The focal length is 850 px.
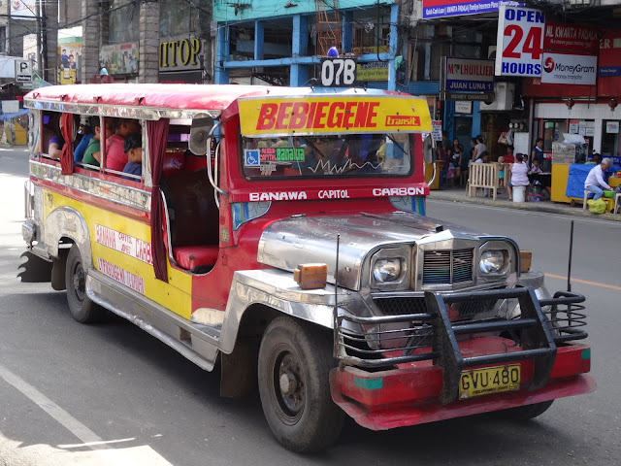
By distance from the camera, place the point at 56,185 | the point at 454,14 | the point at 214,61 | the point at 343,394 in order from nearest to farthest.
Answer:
the point at 343,394, the point at 56,185, the point at 454,14, the point at 214,61

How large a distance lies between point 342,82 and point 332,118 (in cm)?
52

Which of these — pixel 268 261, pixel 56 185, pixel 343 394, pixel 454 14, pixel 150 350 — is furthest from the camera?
pixel 454 14

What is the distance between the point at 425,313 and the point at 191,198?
2.83 meters

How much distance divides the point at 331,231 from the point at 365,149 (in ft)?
3.60

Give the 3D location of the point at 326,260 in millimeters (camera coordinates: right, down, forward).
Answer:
(94, 162, 5000)

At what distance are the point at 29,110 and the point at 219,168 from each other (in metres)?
4.22

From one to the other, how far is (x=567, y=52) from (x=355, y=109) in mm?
16495

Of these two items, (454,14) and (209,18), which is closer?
(454,14)

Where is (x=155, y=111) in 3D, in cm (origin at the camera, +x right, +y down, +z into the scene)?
(-115, -90, 633)

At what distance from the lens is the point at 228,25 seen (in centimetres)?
3192

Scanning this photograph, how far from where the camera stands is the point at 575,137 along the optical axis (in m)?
20.8

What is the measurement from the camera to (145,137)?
6.61 m

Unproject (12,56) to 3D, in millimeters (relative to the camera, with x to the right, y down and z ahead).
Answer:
(-20234, -11943, 57969)

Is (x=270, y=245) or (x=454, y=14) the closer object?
(x=270, y=245)

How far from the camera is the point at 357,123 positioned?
19.7 ft

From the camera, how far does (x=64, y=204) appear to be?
8383 millimetres

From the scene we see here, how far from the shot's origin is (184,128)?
7.33 meters

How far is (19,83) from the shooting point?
2005 inches

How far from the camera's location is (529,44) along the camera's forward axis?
19297mm

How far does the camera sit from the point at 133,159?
7047 mm

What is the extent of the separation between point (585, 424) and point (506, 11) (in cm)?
1490

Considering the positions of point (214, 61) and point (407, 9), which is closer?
point (407, 9)
